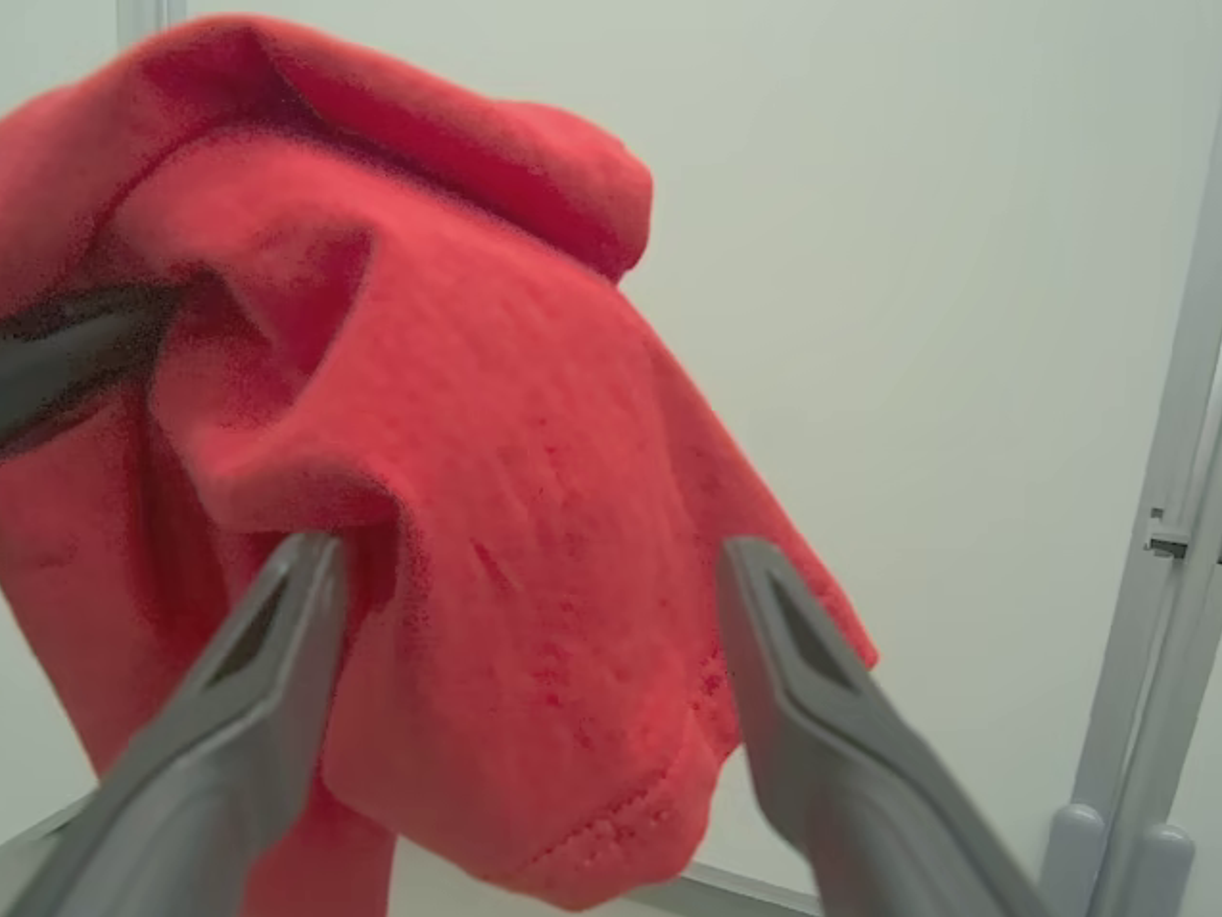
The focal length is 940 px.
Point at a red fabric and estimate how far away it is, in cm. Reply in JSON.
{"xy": [424, 398], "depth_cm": 11.8}
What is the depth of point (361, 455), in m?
0.11
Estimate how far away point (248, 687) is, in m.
0.09
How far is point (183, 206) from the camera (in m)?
0.13
